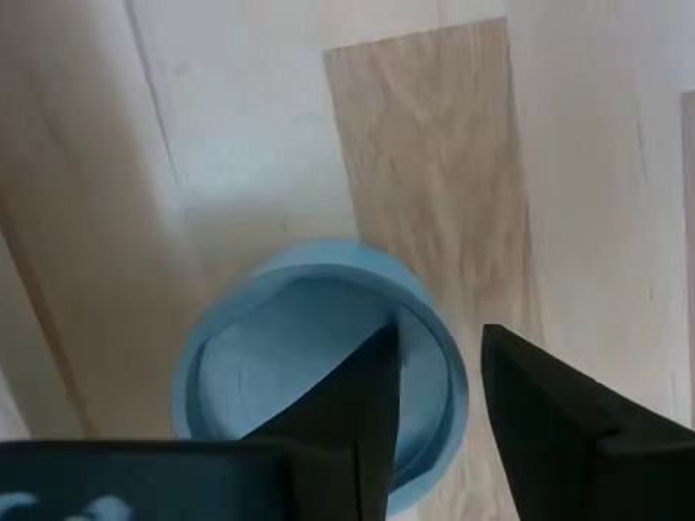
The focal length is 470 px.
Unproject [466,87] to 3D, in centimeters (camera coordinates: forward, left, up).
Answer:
(11.4, -3.0, 4.3)

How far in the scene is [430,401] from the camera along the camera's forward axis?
11.2 cm

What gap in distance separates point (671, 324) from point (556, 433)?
0.088m

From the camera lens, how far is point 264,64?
0.377 ft

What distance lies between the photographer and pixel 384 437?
0.268 ft

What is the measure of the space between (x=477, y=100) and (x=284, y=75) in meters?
0.048

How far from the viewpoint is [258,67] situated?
115 mm

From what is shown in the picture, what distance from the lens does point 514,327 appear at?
0.418ft

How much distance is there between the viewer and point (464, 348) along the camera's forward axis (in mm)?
130

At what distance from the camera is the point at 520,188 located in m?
0.119

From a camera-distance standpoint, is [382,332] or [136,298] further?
[136,298]

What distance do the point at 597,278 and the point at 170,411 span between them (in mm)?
125

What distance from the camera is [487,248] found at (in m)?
0.123

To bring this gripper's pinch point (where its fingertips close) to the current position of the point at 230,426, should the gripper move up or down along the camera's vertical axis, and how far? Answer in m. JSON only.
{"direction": "down", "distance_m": 0.024}

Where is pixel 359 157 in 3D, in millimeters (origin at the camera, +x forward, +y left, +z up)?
(119, -3, 26)

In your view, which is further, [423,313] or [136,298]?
[136,298]

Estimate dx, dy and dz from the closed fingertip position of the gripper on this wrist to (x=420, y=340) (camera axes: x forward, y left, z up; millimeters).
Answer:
(1, 3, 1)

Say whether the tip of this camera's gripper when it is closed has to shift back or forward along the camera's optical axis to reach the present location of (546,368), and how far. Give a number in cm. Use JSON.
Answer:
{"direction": "back", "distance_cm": 3.0}

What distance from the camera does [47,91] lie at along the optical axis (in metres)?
0.118

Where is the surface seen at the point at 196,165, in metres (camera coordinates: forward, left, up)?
(0.121, 0.037, 0.024)

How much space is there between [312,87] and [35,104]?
2.60 inches

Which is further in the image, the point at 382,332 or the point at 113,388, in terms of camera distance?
the point at 113,388

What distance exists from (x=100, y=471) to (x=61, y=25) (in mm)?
115

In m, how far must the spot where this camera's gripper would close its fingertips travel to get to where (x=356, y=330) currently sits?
0.019

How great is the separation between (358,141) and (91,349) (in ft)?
0.299
